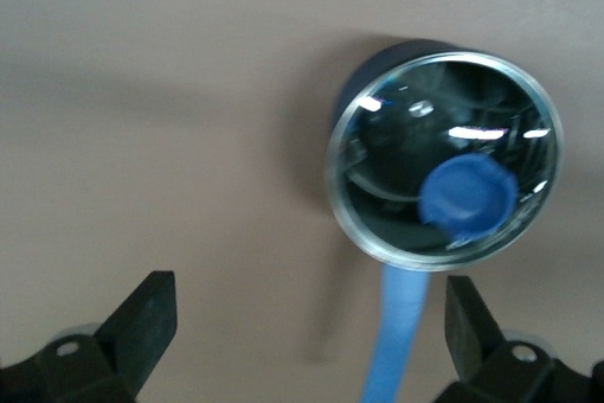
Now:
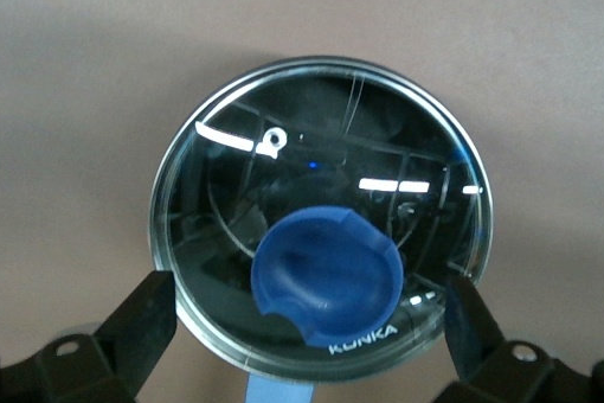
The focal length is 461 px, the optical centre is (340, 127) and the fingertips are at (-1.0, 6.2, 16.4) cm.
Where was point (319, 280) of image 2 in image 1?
[462, 201]
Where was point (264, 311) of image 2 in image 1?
[426, 221]
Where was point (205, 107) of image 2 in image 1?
[366, 87]
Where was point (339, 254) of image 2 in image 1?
[474, 184]
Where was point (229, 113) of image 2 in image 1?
[383, 90]
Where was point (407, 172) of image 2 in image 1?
[489, 123]
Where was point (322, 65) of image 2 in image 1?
[449, 56]
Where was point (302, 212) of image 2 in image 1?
[453, 159]
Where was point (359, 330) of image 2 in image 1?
[486, 228]
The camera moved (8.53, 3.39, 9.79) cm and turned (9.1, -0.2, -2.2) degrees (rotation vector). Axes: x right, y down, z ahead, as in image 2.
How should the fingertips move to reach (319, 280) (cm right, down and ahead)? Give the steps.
Same point in image 1: (462, 201)
Lens distortion: small
Corrected for the turn = (462, 201) rotated by (-9.1, 0.2, 2.2) degrees = (464, 284)
Disparity in x = 464 - 319 = 145 px
Pixels from centre = 464 - 340 = 124 px
Depth = (focal length · move right - pixels from centre · move ahead) / disparity = (461 · 8.53 - 124 · 9.79) / 145 = (3932.33 - 1213.96) / 145 = 2718.37 / 145 = 18.7 cm
Right of the camera = (x - centre x) · depth / focal length = (319 - 340) · 18.7 / 461 = -0.9 cm
Down from the camera = (y - centre y) · depth / focal length = (280 - 127) · 18.7 / 461 = 6.2 cm
From the fingertips = (right, down, depth) - fingertips = (-0.9, 6.2, 18.7) - (-1.0, 6.2, 16.4) = (0.1, 0.0, 2.3) cm
Between the fingers? no
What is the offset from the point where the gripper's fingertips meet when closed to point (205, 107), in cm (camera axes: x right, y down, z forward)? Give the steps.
Same point in image 1: (366, 87)
Lens distortion: small
Corrected for the turn = (366, 87) rotated by (-9.1, 0.2, 2.2) degrees = (368, 161)
Disparity in x = 368 - 205 = 163 px
Pixels from centre = 368 - 340 = 28 px
Depth = (focal length · move right - pixels from centre · move ahead) / disparity = (461 · 8.53 - 28 · 9.79) / 163 = (3932.33 - 274.12) / 163 = 3658.21 / 163 = 22.4 cm
Right of the camera = (x - centre x) · depth / focal length = (205 - 340) · 22.4 / 461 = -6.6 cm
Down from the camera = (y - centre y) · depth / focal length = (107 - 127) · 22.4 / 461 = -1.0 cm
From the fingertips = (right, down, depth) - fingertips = (-6.6, -1.0, 22.4) - (-1.0, 6.2, 16.4) = (-5.6, -7.2, 6.0) cm
Between the fingers? no
